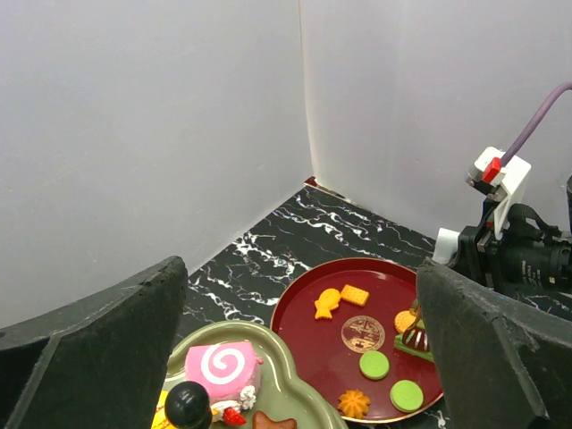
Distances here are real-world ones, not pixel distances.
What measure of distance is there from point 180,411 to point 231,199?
0.583 meters

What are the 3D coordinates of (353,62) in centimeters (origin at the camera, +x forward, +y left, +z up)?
(73.2, -12.9, 29.0)

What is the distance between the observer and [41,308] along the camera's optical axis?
59.8cm

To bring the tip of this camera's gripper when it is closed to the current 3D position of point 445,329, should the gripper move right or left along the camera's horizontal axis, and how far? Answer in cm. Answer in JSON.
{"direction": "right", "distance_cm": 4.4}

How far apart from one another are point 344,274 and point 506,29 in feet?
1.549

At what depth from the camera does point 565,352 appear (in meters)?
0.062

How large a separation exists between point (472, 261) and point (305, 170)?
0.631 metres

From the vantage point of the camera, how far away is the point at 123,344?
101mm

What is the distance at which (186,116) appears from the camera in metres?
0.669

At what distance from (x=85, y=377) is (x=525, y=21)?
0.639 m

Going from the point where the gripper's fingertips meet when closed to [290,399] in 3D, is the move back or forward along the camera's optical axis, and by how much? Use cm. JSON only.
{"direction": "forward", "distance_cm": 16.6}

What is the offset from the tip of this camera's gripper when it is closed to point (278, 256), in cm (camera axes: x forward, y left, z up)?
(63.8, 2.0, -6.7)

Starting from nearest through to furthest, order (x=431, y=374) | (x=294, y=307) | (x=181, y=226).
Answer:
(x=431, y=374)
(x=294, y=307)
(x=181, y=226)

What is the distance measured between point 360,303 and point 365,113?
0.377 meters

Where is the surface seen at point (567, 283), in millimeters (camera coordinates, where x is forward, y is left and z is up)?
(327, -250, -62)

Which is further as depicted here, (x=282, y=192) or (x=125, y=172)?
(x=282, y=192)

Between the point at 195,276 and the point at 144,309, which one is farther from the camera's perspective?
the point at 195,276

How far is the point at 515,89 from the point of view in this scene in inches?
22.15

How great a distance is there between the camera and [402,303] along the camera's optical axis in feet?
2.183

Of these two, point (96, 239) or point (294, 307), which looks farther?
point (294, 307)

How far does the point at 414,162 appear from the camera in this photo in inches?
29.73

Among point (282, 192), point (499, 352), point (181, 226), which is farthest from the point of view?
point (282, 192)

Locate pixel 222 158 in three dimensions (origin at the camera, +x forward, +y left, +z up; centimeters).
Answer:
(75.8, 12.2, 10.8)

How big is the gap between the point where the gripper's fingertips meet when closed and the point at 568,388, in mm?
98

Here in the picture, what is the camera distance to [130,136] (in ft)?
2.005

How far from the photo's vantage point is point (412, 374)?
566mm

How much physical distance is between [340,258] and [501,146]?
35.4 centimetres
